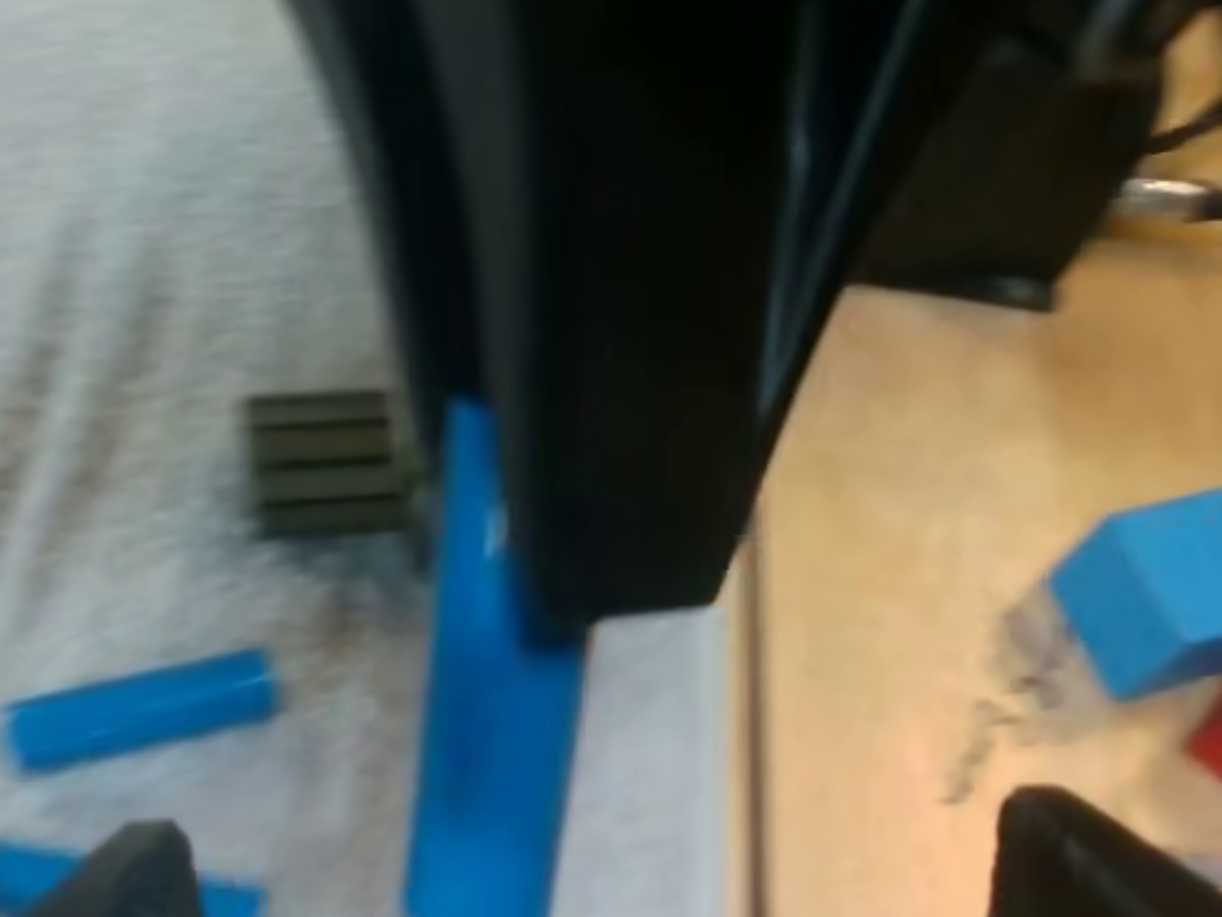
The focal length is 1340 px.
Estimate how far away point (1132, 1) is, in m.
0.32
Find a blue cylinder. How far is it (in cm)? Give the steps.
Position in the image: (197, 697)
Opposite edges: (133, 676), (149, 743)
Apparent span = √((149 - 133)² + (743 - 676)²) = 69 px
Physical span ≈ 1.7 cm
Distance from the camera = focal length × physical span / apparent span = 1340 × 1.7 / 69 = 33.0 cm
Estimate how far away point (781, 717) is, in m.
0.36
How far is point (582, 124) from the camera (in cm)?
9.4
